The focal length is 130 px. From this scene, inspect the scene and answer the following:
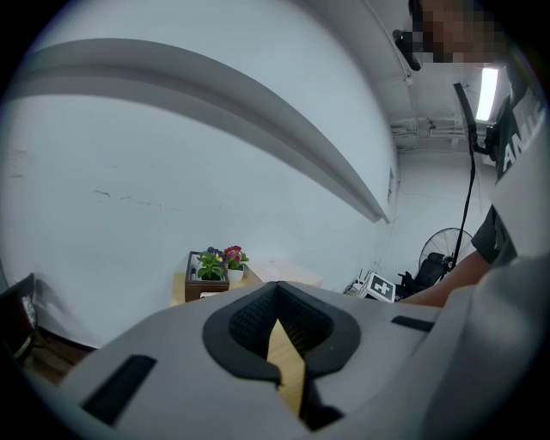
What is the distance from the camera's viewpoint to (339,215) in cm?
101.9

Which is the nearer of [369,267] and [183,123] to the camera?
[183,123]

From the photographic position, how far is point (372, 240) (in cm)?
181.9

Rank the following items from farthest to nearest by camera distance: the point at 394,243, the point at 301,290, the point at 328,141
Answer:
the point at 394,243, the point at 328,141, the point at 301,290

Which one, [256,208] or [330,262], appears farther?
[330,262]

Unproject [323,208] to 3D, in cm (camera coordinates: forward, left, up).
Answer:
(87.6, -32.9, 8.0)

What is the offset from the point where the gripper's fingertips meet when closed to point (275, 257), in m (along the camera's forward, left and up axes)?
(0.595, 0.014, -0.157)

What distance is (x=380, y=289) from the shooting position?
20.1 cm

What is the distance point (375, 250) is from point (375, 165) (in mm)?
1827

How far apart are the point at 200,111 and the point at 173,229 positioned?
457mm

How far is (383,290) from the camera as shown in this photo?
19.6 centimetres

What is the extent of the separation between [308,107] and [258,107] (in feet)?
0.693

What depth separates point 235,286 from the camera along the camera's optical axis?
0.469m

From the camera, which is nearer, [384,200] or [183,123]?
[183,123]

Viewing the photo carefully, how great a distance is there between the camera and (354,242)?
135.2 cm

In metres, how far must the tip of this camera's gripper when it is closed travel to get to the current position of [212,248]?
0.361

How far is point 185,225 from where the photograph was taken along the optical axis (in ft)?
1.397

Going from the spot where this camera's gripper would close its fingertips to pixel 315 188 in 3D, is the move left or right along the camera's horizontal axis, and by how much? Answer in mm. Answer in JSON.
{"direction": "right", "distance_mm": 241}

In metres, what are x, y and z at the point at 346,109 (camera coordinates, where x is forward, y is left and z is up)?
(0.621, -0.451, 0.710)

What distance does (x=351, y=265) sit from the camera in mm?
1468

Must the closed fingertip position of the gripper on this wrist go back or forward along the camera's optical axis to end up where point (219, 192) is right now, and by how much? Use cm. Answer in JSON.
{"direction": "forward", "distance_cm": 36.9}

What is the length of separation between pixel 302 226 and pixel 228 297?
2.384 feet

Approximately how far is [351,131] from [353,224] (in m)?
0.903

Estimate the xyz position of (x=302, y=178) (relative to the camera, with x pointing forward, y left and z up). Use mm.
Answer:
(711, -150, 237)

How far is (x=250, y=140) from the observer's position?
1.638 feet

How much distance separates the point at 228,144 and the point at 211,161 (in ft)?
0.316

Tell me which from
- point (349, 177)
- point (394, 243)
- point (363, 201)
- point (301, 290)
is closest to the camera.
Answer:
point (301, 290)
